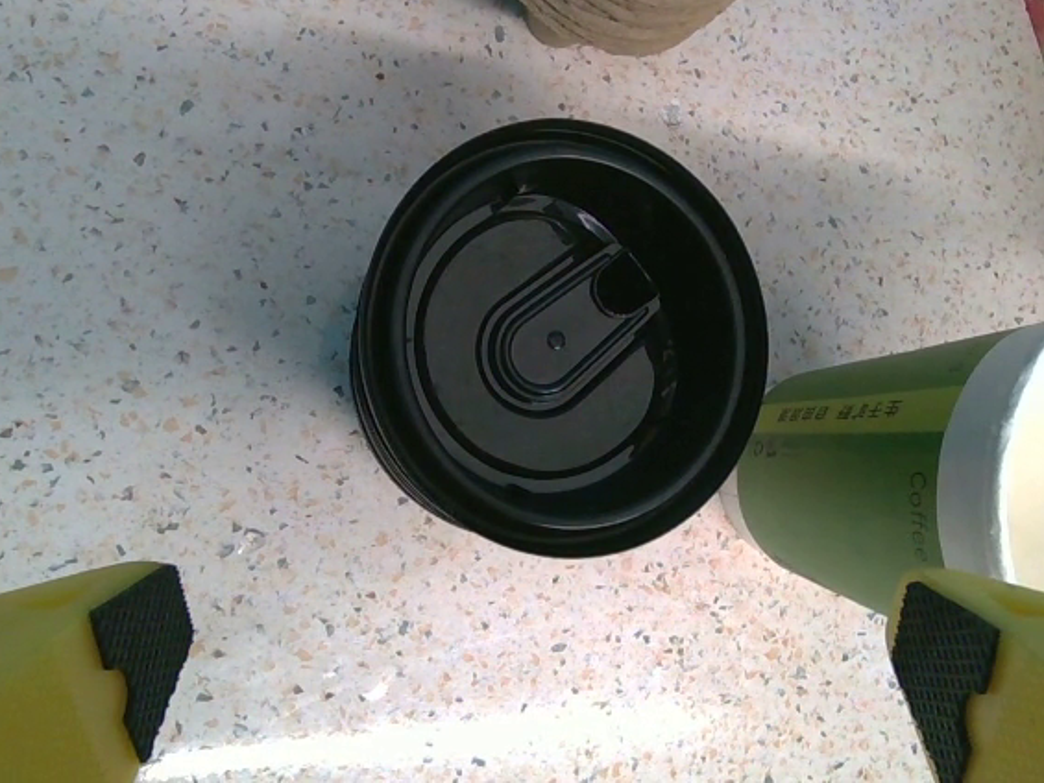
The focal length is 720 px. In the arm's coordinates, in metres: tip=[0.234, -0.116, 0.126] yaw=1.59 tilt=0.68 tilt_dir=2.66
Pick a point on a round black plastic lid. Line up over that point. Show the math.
Round black plastic lid: pixel (560, 337)
Going straight down, the gripper lands at: (386, 503)
Error right in the image ≈ 0.029 m
Error up in the image ≈ 0.042 m
Image right, in the arm's axes = (cos(yaw), sin(yaw)) = (cos(1.59), sin(1.59)) = (-0.019, 1.000)
Image up, in the arm's axes = (-sin(yaw), cos(yaw)) = (-1.000, -0.019)
Move = error right × image right + error up × image up = 0.029 × (-0.019, 1.000) + 0.042 × (-1.000, -0.019) = (-0.043, 0.028) m
New position = tip + move = (0.234, -0.116) + (-0.043, 0.028) = (0.191, -0.088) m
Distance to move = √((-0.043)² + 0.028²) = 0.051 m
Lined up before the move (within 0.02 m)? 0.051 ≥ 0.02, so no
